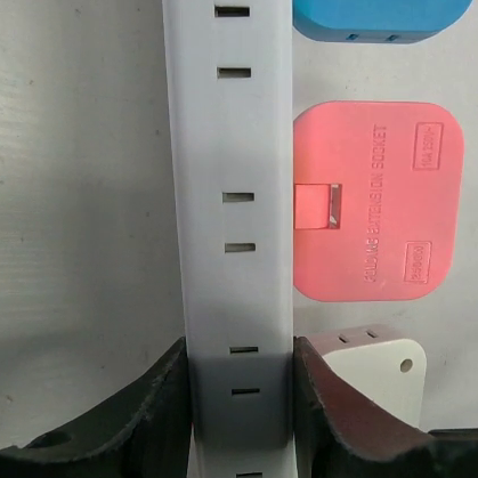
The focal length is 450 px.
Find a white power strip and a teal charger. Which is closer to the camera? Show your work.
White power strip: pixel (229, 39), depth ≈ 10.7 cm
Teal charger: pixel (402, 18), depth ≈ 13.7 cm
Compare the depths: 10.7 < 13.7
Closer: white power strip
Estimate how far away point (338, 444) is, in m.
0.065
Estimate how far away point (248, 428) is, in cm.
12.6
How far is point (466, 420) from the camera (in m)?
0.447
